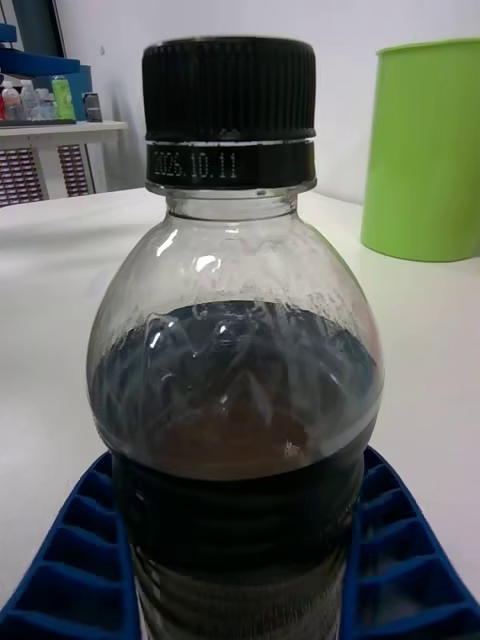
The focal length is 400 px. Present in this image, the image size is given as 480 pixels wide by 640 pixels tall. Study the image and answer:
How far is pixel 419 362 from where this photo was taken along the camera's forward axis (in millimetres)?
298

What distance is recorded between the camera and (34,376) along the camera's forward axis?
29.3 centimetres

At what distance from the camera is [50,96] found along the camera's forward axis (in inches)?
61.92

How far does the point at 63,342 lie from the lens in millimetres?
336

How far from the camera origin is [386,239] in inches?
19.56

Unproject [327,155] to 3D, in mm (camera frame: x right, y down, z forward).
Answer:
(183, -334, 780)

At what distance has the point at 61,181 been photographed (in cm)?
155.0

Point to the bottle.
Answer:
[235,400]

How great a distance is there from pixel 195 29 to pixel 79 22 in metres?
1.660

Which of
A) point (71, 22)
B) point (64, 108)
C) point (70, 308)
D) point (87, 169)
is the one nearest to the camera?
point (70, 308)

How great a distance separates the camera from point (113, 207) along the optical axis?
2.560ft

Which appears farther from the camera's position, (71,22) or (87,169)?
(87,169)

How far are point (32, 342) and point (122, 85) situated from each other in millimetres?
1943

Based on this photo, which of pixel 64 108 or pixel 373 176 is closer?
pixel 373 176

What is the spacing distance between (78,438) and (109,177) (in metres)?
2.689

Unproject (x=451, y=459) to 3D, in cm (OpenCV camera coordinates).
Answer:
(12.0, 7.6, 21.6)

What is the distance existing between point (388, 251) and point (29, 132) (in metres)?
1.392

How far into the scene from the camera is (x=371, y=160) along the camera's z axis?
0.494 meters
